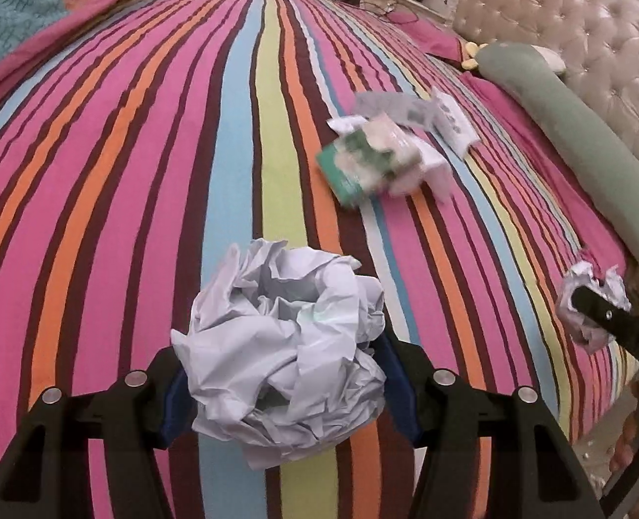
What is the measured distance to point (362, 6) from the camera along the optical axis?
4.752 feet

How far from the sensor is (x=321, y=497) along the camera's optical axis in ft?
0.405

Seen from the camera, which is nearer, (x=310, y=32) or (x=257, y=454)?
(x=257, y=454)

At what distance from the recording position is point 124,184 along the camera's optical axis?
6.85 inches

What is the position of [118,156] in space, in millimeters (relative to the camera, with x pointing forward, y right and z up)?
(184, -150, 77)

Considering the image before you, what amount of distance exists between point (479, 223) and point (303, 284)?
0.269 metres

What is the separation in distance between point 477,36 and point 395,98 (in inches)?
53.83

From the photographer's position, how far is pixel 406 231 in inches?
9.60

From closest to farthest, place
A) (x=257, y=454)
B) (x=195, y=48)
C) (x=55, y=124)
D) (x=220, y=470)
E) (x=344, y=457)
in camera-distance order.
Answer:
1. (x=257, y=454)
2. (x=220, y=470)
3. (x=344, y=457)
4. (x=55, y=124)
5. (x=195, y=48)

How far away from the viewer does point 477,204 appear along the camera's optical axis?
311mm

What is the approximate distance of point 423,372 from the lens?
0.269ft

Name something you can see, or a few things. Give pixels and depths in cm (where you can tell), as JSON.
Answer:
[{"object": "striped bedspread", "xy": [117, 173], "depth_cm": 17.6}, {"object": "crumpled paper ball", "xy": [285, 351], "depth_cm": 7.8}, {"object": "tufted headboard", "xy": [587, 49]}, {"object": "green-printed packet", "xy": [359, 168], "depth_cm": 21.8}]

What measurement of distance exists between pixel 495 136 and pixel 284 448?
648mm

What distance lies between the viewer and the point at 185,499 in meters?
0.101

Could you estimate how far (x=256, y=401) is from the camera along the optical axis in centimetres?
7.3

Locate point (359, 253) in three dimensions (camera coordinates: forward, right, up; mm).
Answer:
(213, 28, 4)

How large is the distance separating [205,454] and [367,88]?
0.449 meters

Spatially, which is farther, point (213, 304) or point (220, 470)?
point (220, 470)
